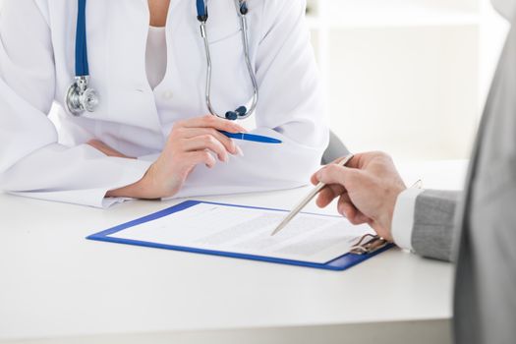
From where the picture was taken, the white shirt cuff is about 1.4m away.
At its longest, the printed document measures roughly 0.3m.
